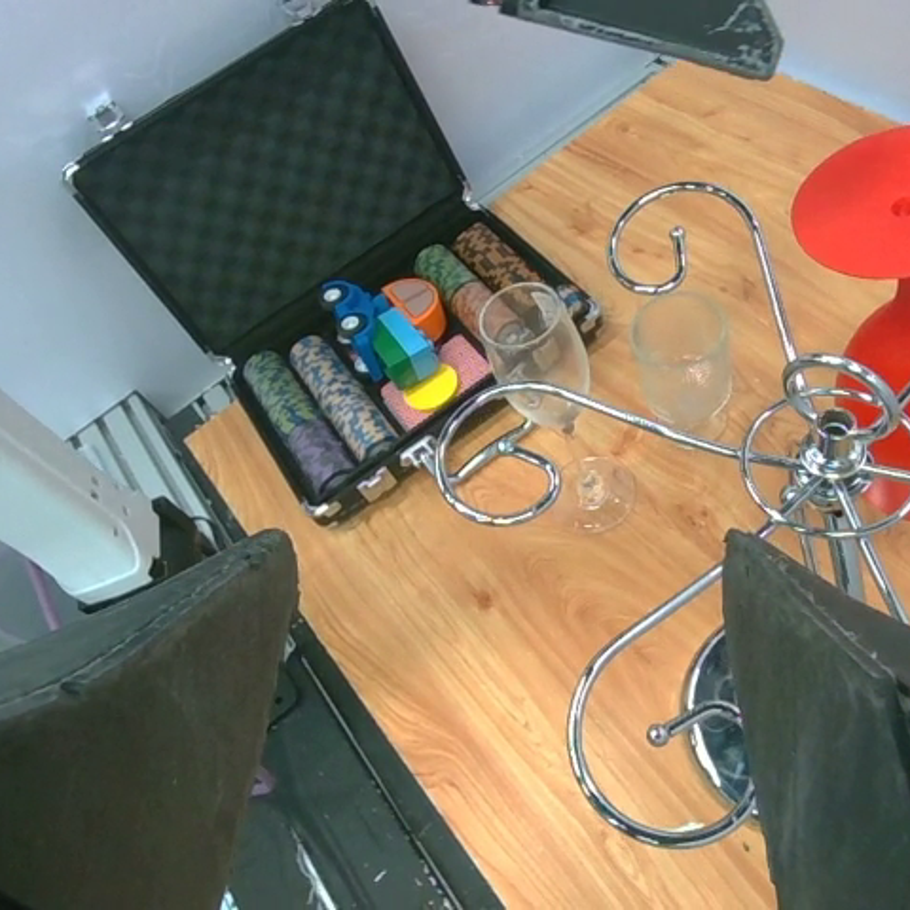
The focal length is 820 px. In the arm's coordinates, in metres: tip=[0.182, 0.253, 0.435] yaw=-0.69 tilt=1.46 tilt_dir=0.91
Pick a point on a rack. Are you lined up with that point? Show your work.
Rack: pixel (833, 469)
Where the gripper would land if lowered vertically: (687, 854)
Error right in the picture: about 0.077 m
Error up in the picture: about 0.066 m
Picture right, in the arm's axes = (cos(yaw), sin(yaw)) = (cos(-0.69), sin(-0.69)) = (0.771, -0.637)
Picture up, in the arm's axes = (-sin(yaw), cos(yaw)) = (0.637, 0.771)
Move = error right * picture right + error up * picture up = 0.077 * (0.771, -0.637) + 0.066 * (0.637, 0.771) = (0.101, 0.002) m
New position = tip + move = (0.182, 0.253) + (0.101, 0.002) = (0.283, 0.255) m
Distance to move = sqrt(0.101^2 + 0.002^2) = 0.101 m
Lined up (within 0.02 m)? 0.101 >= 0.02, so no
